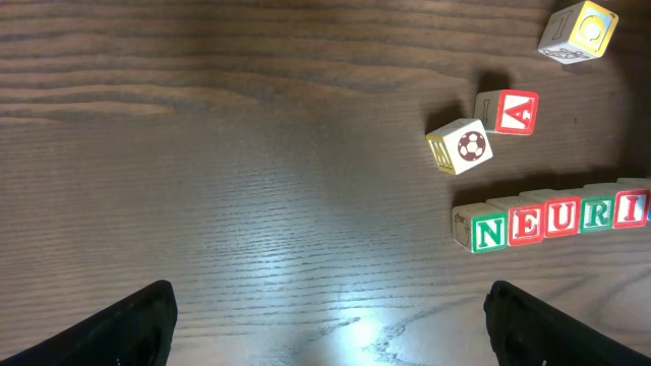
<question>How far are the tips of the gripper jaws from the cube seen at <580, 29>?</question>
<answer>about 0.261 m</answer>
